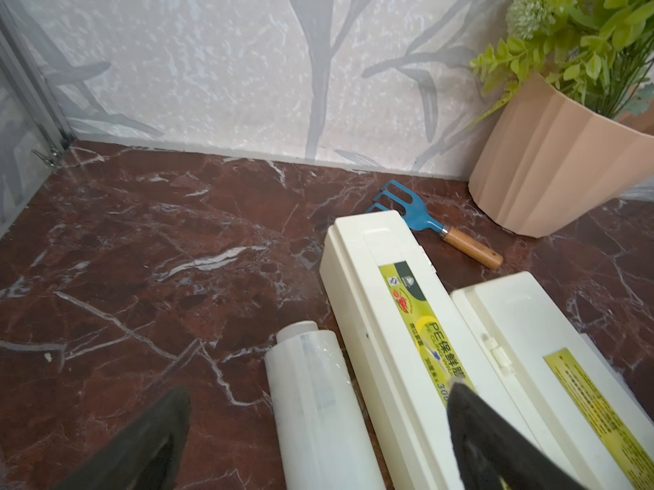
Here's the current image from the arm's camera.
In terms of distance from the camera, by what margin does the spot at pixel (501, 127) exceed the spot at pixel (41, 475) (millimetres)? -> 217 millimeters
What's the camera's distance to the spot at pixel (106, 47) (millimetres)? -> 341 millimeters
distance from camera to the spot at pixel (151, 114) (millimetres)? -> 409 millimeters
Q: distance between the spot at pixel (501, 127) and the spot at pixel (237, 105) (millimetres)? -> 392 millimeters
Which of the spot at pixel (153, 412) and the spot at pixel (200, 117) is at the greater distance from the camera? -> The spot at pixel (200, 117)
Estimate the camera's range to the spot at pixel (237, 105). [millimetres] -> 414 millimeters
